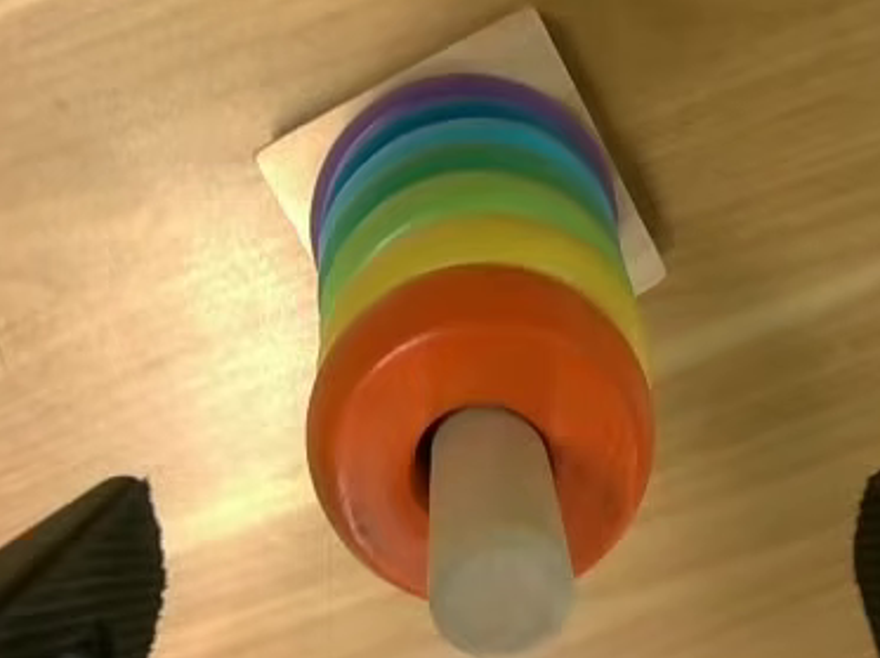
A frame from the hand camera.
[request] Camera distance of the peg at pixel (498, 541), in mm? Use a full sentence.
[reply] The distance between the lens and the peg at pixel (498, 541) is 89 mm.
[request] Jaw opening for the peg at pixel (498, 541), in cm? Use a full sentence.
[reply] In reality, the peg at pixel (498, 541) is 1.4 cm wide.
